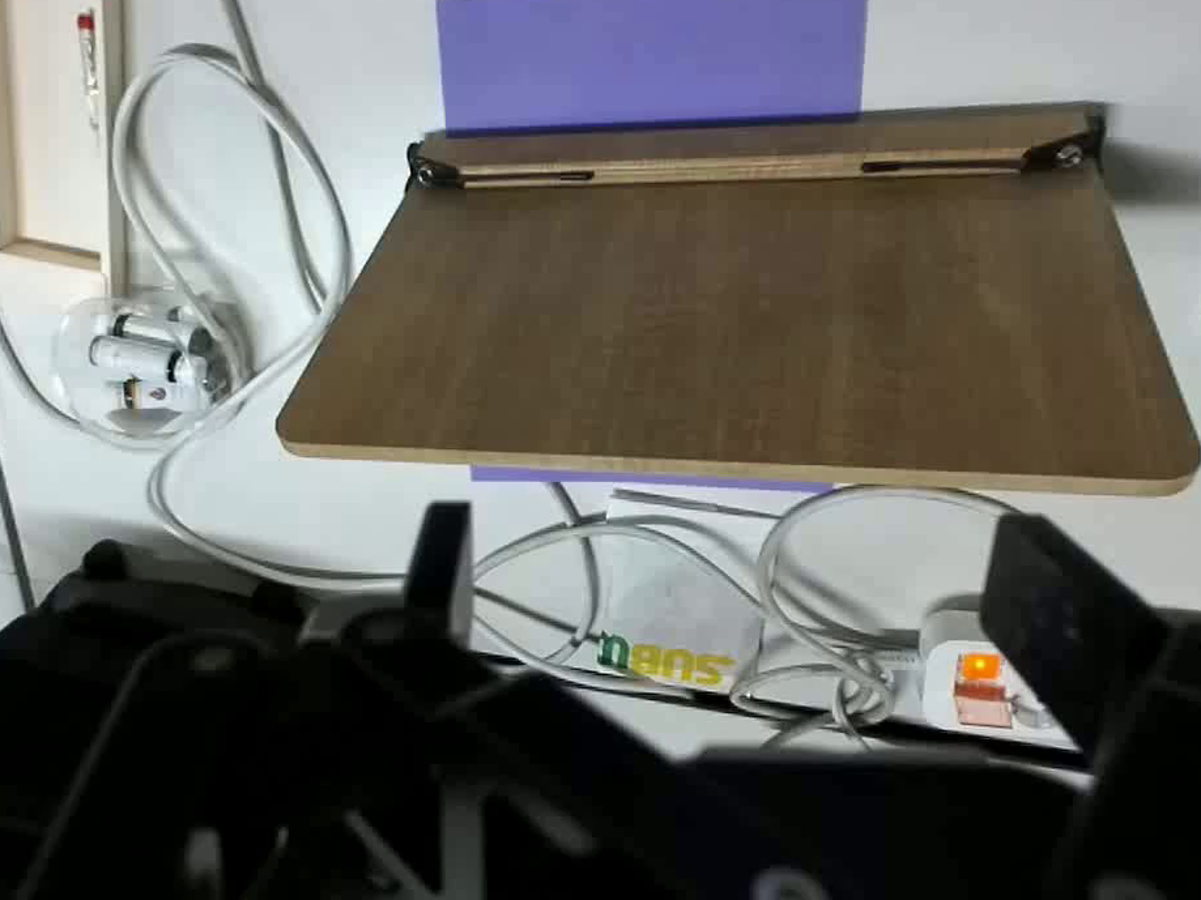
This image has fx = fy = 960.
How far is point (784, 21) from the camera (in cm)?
56.1
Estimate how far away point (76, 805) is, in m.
0.09
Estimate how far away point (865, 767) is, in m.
0.10
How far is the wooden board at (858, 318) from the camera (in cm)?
46.9
